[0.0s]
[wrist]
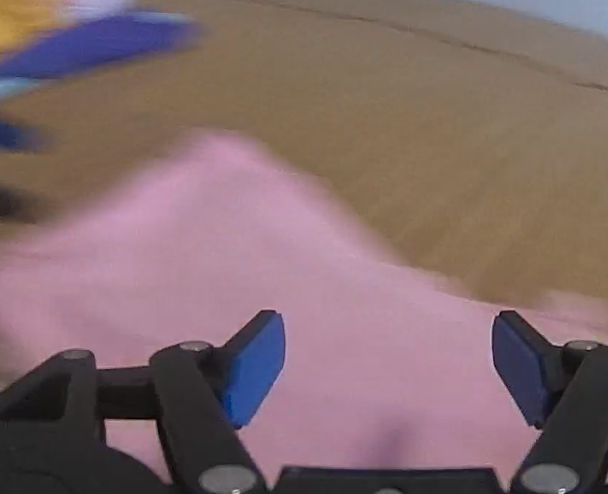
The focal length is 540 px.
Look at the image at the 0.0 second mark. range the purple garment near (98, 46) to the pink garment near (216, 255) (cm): 41
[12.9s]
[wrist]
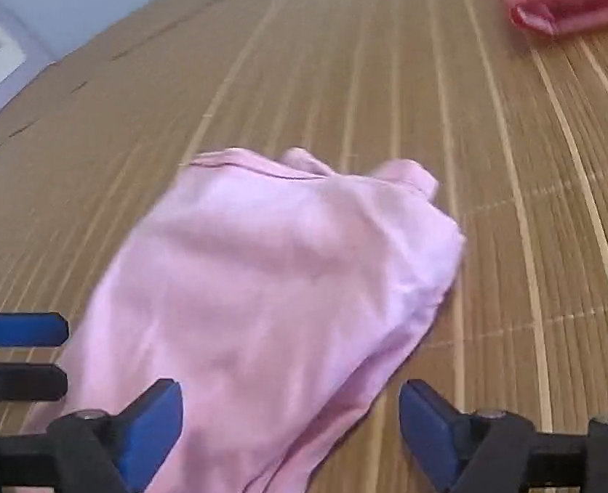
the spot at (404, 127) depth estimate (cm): 26
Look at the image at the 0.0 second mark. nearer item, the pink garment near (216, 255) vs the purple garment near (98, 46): pink garment
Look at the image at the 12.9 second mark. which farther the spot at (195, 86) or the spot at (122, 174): spot at (195, 86)
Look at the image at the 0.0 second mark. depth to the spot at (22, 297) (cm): 25
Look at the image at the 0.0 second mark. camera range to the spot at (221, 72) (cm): 59
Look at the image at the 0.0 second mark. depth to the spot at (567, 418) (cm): 7
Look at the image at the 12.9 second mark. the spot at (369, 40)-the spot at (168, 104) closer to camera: spot at (369, 40)
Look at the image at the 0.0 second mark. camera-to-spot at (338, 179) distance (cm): 39
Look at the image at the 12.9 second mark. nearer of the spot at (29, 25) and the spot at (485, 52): spot at (485, 52)
